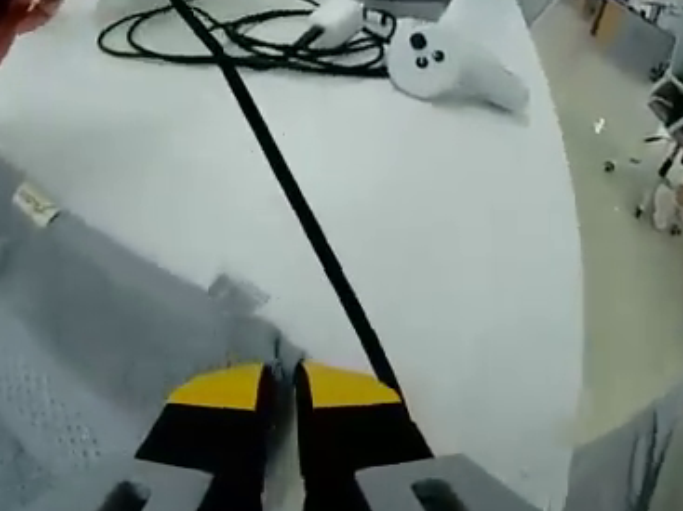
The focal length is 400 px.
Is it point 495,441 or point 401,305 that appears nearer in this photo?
point 495,441

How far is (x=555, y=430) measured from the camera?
0.503 feet

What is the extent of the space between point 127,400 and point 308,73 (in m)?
0.29

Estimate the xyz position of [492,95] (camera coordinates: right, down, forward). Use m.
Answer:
(0.136, -0.134, 0.309)

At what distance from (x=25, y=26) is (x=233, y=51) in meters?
0.20

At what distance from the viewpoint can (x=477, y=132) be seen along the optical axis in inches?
11.68

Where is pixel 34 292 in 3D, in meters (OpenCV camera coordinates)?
(-0.126, 0.022, 0.129)

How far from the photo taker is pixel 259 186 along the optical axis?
0.22 metres

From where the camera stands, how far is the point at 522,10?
0.75 meters

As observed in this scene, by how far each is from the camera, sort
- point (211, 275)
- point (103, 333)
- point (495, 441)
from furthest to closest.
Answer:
point (211, 275) → point (495, 441) → point (103, 333)

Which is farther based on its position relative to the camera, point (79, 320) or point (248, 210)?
point (248, 210)

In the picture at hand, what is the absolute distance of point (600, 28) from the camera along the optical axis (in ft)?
12.78

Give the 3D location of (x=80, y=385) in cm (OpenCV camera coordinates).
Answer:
(-8.9, 5.1, 11.3)

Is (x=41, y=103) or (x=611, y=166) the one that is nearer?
(x=41, y=103)

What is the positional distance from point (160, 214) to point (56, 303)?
0.256ft

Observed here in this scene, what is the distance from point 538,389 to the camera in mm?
166

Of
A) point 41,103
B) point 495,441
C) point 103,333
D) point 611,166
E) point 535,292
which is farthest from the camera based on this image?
point 611,166

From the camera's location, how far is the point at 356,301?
181mm

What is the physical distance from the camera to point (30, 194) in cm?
17.1

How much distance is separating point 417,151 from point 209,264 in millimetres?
163

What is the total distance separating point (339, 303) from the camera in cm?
17.9

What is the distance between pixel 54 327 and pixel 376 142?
22.2 centimetres

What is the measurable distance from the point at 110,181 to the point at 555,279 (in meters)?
0.27
